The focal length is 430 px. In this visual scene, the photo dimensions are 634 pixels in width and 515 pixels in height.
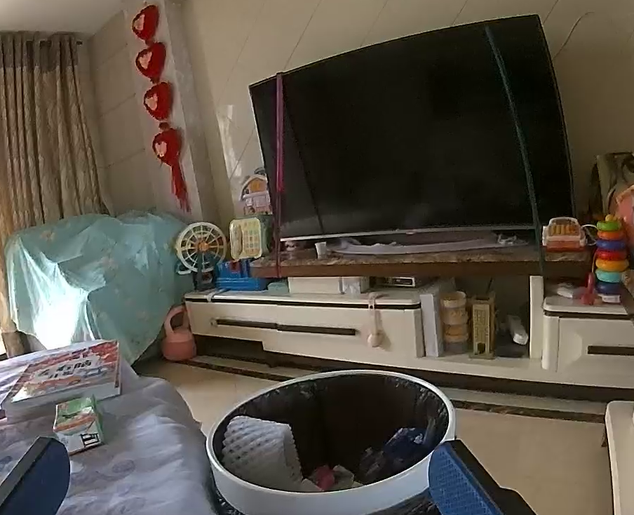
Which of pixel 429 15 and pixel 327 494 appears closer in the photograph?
pixel 327 494

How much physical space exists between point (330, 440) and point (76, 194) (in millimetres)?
2585

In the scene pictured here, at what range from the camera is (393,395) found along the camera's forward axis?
382mm

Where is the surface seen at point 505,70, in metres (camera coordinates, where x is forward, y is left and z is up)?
(1.170, -0.600, 0.589)

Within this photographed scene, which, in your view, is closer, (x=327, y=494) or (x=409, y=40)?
(x=327, y=494)

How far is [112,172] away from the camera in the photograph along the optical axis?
100.20 inches

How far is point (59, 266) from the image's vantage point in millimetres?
1777

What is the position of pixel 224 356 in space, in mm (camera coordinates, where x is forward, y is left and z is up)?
(1868, 409, -439)

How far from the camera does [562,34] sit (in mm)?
1206

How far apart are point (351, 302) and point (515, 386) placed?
616 millimetres

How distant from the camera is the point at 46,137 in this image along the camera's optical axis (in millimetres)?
2199

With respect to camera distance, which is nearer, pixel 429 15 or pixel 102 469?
pixel 102 469

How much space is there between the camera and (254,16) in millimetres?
1827

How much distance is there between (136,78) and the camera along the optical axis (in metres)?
2.155

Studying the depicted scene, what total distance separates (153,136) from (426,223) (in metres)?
1.527

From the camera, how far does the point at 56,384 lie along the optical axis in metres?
0.445

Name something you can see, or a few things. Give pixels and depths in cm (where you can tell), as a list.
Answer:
- bin (331, 452): 40.1 cm
- white foam net (261, 445)

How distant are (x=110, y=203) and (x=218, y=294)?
4.296ft
